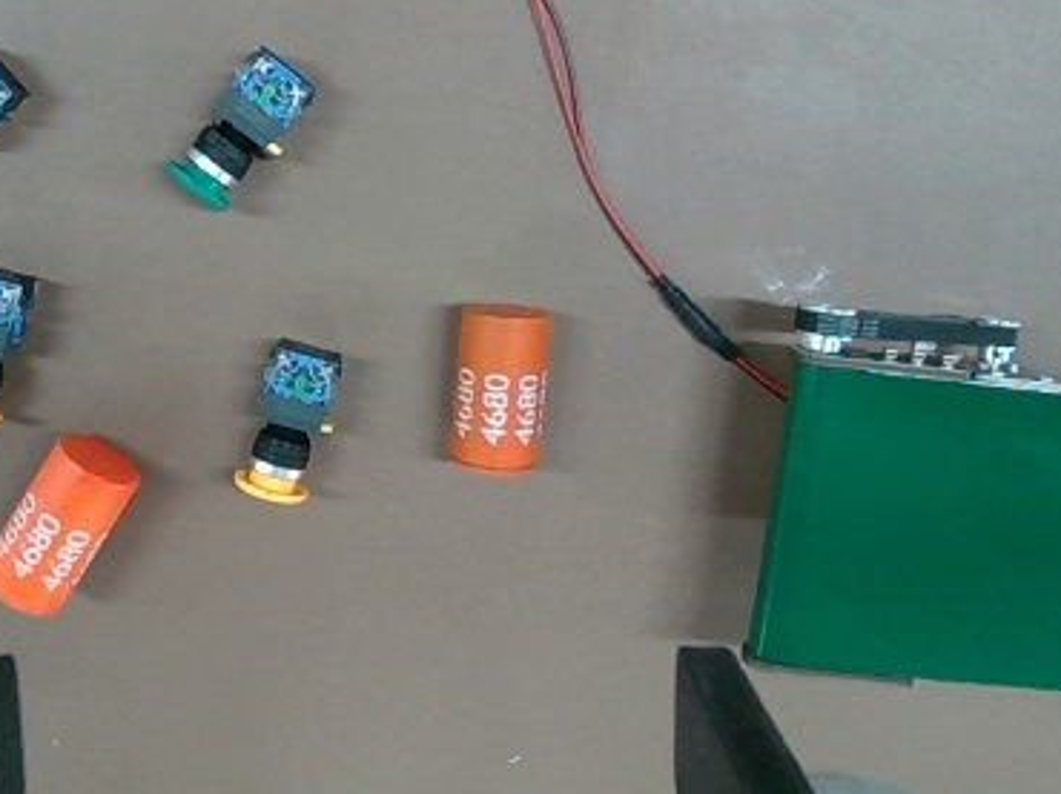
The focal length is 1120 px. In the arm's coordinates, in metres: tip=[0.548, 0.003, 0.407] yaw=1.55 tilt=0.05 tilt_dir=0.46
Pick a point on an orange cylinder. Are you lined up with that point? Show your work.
Orange cylinder: at (87, 480)
Going straight down, the gripper lands at: (386, 270)
Gap right in the picture ~ -0.148 m
Gap up in the picture ~ -0.093 m
Picture right, in the arm's axes = (cos(yaw), sin(yaw)) = (cos(1.55), sin(1.55)) = (0.021, 1.000)
Picture up, in the arm's axes = (-sin(yaw), cos(yaw)) = (-1.000, 0.021)
Move = gap right * picture right + gap up * picture up = -0.148 * (0.021, 1.000) + (-0.093) * (-1.000, 0.021) = (0.090, -0.150) m
New position = tip + move = (0.548, 0.003) + (0.090, -0.150) = (0.638, -0.147) m
Distance to move = sqrt(0.090**2 + (-0.150)**2) = 0.175 m
Lined up (within 0.02 m)? 0.175 >= 0.02, so no
